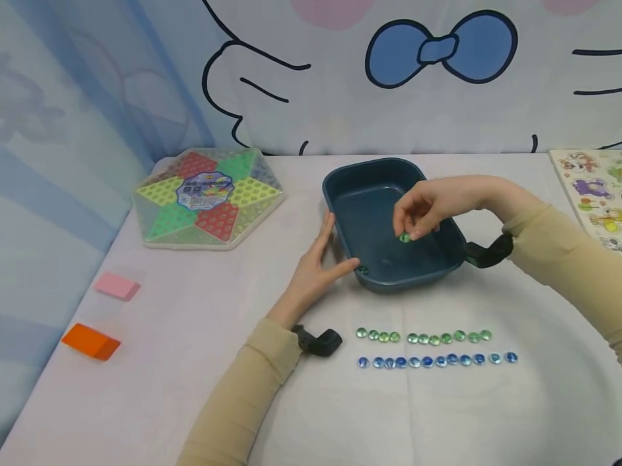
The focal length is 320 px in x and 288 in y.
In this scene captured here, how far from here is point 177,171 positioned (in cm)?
63.5

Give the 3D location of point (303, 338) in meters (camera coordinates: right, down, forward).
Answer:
(-0.009, 0.147, 0.399)

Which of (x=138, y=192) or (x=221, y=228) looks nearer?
(x=221, y=228)

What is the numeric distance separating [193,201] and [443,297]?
454 millimetres

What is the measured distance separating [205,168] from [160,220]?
14.6 cm

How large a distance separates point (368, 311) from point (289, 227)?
20.6cm

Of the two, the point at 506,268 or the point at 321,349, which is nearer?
the point at 321,349

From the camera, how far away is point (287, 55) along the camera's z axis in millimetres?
488

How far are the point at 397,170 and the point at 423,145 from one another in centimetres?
13.4

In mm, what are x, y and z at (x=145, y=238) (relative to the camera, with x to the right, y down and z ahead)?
(-278, 11, 549)

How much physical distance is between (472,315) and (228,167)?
51.1 cm

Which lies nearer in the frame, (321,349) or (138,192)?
(321,349)

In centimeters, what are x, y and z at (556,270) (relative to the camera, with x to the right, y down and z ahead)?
(24.4, 4.1, 30.2)

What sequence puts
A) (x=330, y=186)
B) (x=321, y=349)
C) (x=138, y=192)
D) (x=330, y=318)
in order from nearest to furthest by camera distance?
(x=321, y=349)
(x=330, y=318)
(x=330, y=186)
(x=138, y=192)

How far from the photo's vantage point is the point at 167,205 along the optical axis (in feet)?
1.921

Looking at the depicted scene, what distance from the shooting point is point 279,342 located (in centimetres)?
37.4

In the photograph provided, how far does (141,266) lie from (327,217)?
0.311 metres

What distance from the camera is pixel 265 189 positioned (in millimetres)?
587

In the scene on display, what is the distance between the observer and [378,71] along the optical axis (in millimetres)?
481

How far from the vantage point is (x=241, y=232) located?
54.0 centimetres

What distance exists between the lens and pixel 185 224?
55.6cm

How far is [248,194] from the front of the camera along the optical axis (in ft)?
1.908

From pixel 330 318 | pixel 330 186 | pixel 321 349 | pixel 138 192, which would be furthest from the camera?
pixel 138 192
